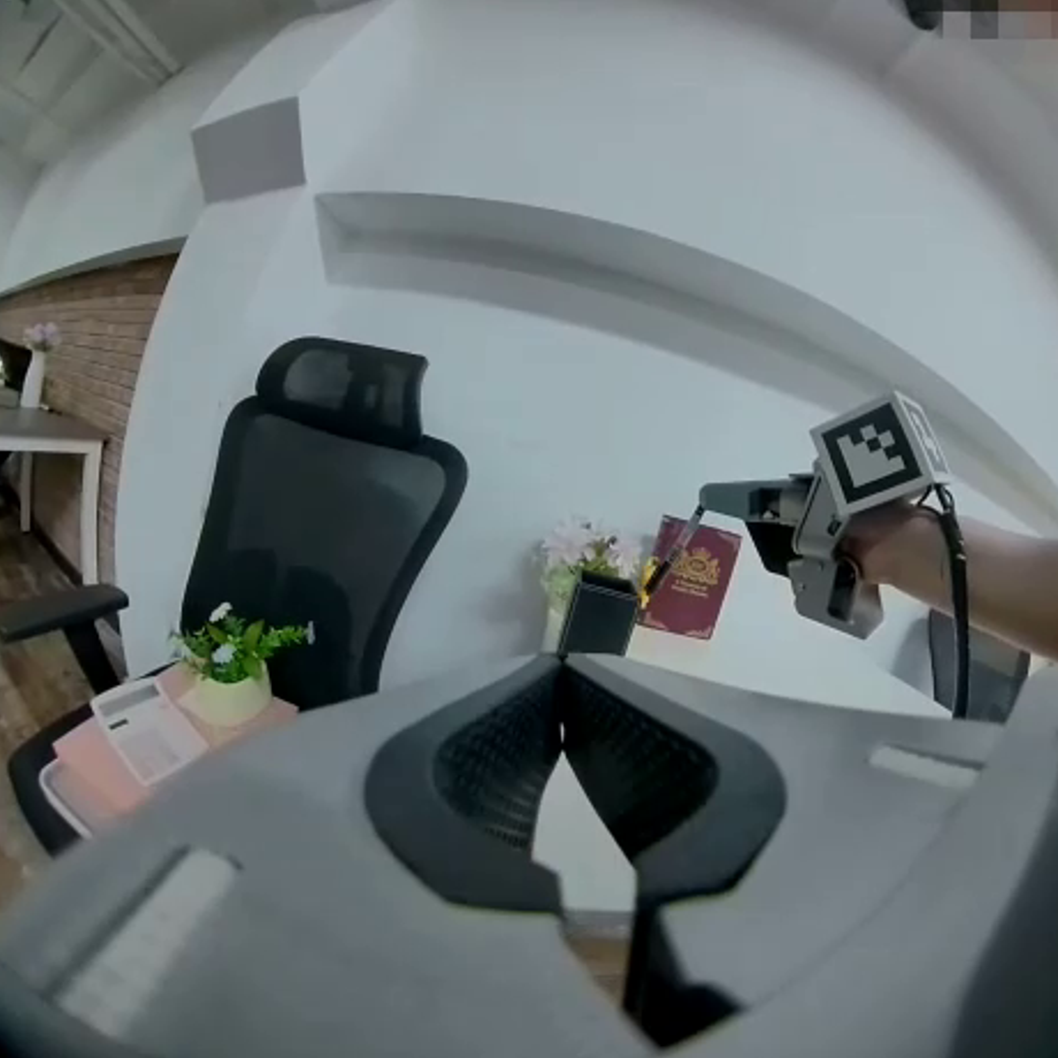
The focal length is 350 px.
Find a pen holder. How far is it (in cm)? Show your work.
Pixel: (599, 615)
Edges: (567, 611), (634, 628)
Size in pixels = √((634 - 567)² + (628 - 611)²) = 69 px
Real size ≈ 8.8 cm
Depth = focal length × real size / size in pixels = 350 × 8.8 / 69 = 44.6 cm
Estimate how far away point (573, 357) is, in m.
0.705
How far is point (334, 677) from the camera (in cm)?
47.1
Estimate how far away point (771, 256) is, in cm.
54.7
